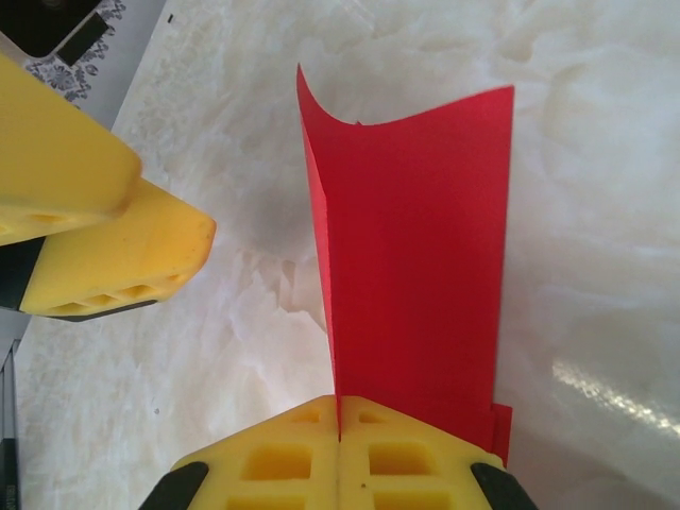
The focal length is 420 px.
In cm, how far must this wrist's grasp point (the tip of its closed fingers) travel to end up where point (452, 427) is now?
3.1

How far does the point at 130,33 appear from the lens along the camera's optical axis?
53.6 cm

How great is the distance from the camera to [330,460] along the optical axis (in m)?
0.064

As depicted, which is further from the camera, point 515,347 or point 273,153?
point 273,153

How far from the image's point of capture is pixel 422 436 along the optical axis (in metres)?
0.071

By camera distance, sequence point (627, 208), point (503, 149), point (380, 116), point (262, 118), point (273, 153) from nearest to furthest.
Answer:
point (627, 208), point (503, 149), point (380, 116), point (273, 153), point (262, 118)

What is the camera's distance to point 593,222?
3.96 inches

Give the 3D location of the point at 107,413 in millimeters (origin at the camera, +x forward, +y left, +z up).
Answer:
(262, 147, -98)

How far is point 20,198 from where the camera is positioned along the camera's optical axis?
0.072 m

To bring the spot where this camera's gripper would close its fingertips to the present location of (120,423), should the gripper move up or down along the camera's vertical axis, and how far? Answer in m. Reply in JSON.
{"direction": "down", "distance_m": 0.062}

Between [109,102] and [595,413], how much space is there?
2.067ft

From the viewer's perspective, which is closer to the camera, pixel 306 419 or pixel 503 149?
pixel 306 419

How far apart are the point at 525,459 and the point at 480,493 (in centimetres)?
4.8

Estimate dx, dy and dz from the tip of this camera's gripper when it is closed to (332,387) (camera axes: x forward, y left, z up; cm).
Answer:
(4.8, 0.3, -0.8)

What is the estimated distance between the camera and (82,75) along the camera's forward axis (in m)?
0.525

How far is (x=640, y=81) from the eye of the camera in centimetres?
10.3

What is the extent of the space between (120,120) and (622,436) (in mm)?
560

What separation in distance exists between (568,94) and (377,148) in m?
0.062

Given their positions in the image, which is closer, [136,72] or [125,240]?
[125,240]

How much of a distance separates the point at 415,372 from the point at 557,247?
50mm

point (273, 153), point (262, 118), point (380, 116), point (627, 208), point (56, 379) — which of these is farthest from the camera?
point (56, 379)

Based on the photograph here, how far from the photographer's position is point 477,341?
11.0 cm

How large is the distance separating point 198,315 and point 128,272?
11.6cm

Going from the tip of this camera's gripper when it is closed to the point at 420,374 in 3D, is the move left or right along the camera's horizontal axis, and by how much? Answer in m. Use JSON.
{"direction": "right", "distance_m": 0.021}

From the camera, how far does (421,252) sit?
12.7cm

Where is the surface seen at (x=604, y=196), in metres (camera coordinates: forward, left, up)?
(0.101, -0.064, 0.015)

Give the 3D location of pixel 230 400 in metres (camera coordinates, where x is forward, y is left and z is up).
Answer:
(0.179, 0.048, -0.061)
